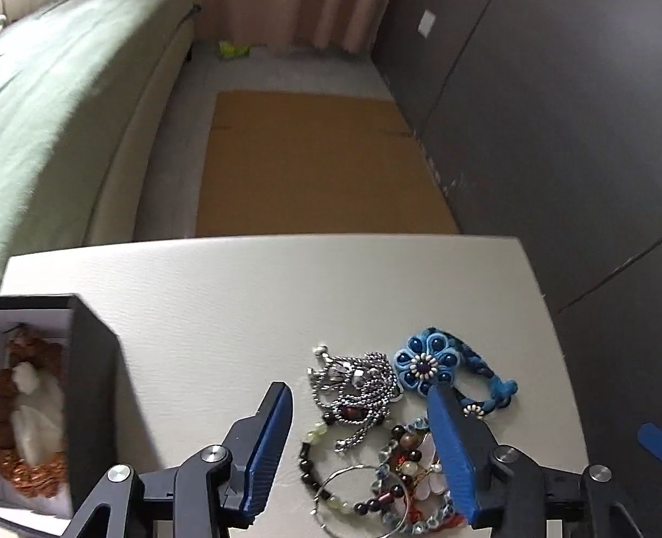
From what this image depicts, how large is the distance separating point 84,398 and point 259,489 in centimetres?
10.6

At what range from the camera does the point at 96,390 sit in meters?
0.13

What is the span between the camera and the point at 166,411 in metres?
0.15

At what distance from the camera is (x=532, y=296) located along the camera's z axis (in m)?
0.24

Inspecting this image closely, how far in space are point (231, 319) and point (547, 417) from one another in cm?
22.8

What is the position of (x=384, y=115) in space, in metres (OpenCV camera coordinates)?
(0.183, -0.559, 1.108)

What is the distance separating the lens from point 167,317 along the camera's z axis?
18.1 cm

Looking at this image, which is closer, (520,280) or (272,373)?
(272,373)

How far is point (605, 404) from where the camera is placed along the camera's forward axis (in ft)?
1.34

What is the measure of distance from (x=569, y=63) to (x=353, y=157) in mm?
648

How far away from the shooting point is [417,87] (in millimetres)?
1014

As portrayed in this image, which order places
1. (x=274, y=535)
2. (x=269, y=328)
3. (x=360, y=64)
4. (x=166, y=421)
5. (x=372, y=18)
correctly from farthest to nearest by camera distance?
1. (x=360, y=64)
2. (x=372, y=18)
3. (x=269, y=328)
4. (x=166, y=421)
5. (x=274, y=535)

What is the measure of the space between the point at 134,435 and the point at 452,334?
0.21 metres

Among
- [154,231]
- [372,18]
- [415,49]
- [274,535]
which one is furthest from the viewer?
[372,18]

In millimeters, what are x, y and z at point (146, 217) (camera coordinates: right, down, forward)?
(-449, -135, 718)

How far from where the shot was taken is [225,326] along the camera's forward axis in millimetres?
186

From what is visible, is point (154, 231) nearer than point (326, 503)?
No

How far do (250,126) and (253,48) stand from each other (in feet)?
2.01

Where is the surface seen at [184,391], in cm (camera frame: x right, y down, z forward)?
(-8.2, 6.5, 16.2)

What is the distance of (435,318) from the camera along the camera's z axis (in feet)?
0.70

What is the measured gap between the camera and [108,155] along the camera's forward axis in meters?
0.42

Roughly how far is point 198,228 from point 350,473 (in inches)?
27.25

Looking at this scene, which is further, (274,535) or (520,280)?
(520,280)
